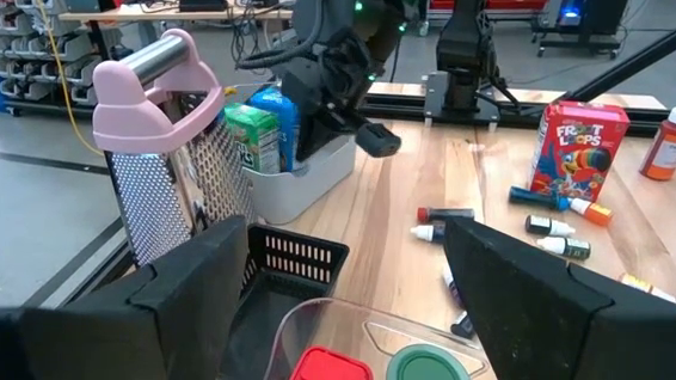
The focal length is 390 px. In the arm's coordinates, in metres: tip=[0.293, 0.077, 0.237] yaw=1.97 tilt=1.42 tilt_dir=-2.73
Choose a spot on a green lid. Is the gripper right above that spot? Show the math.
Green lid: pixel (423, 362)
Where the gripper would land: below the picture
Offset right in the picture ≈ 0.044 m
Offset up in the picture ≈ 0.054 m
Picture right, in the arm's axes = (cos(yaw), sin(yaw)) = (cos(1.97), sin(1.97)) = (-0.389, 0.921)
Picture up, in the arm's axes = (-sin(yaw), cos(yaw)) = (-0.921, -0.389)
Move = offset right × picture right + offset up × picture up = 0.044 × (-0.389, 0.921) + 0.054 × (-0.921, -0.389) = (-0.067, 0.020) m
New position = tip + move = (0.293, 0.077) + (-0.067, 0.020) = (0.226, 0.097) m
Distance to move = √((-0.067)² + 0.020²) = 0.070 m
Lined up (within 0.02 m)? 0.070 ≥ 0.02, so no
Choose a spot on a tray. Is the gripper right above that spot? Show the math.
Tray: pixel (293, 267)
Where the gripper would land: below the picture
Offset right in the picture ≈ -0.045 m
Offset up in the picture ≈ 0.223 m
Picture right, in the arm's axes = (cos(yaw), sin(yaw)) = (cos(1.97), sin(1.97)) = (-0.389, 0.921)
Picture up, in the arm's axes = (-sin(yaw), cos(yaw)) = (-0.921, -0.389)
Move = offset right × picture right + offset up × picture up = -0.045 × (-0.389, 0.921) + 0.223 × (-0.921, -0.389) = (-0.188, -0.128) m
New position = tip + move = (0.293, 0.077) + (-0.188, -0.128) = (0.105, -0.051) m
Distance to move = √((-0.188)² + (-0.128)²) = 0.227 m
Lined up (within 0.02 m)? 0.227 ≥ 0.02, so no
